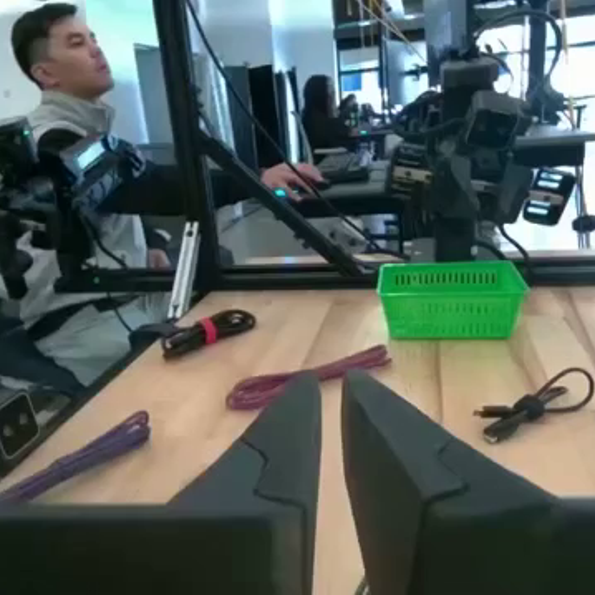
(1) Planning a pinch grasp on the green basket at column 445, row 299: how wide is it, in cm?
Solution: ~13.9cm
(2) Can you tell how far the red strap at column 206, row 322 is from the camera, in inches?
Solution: ~24.9in
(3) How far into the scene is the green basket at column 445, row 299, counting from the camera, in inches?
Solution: ~21.7in
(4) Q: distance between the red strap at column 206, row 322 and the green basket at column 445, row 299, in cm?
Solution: ~26.8cm
